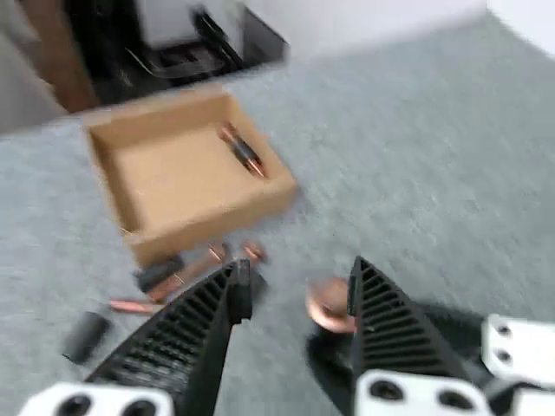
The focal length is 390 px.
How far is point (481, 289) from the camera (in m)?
0.344
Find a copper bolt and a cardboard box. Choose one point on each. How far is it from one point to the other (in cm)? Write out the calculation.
Copper bolt: pixel (214, 256), depth: about 38.6 cm
Cardboard box: pixel (179, 191), depth: about 44.9 cm
Gap in the image plane: about 8.1 cm
Depth gap = 44.9 - 38.6 = 6.3 cm
Straight-line distance = sqrt(gap in the image plane^2 + depth gap^2) = sqrt(8.1^2 + 6.3^2) = 10.3 cm
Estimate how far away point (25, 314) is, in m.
0.363
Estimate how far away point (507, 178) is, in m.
0.429
